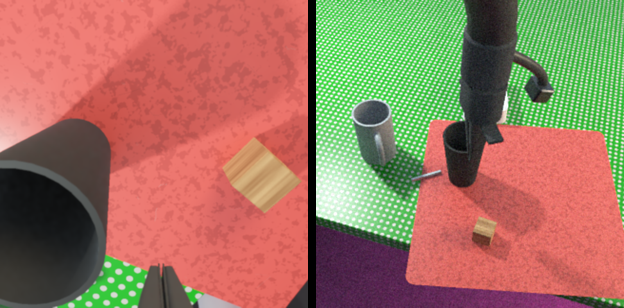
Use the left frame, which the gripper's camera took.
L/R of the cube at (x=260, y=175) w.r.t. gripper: Right
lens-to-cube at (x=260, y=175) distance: 19.5 centimeters
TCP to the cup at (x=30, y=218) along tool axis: 6.2 centimeters
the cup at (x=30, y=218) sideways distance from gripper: 7.0 centimeters left
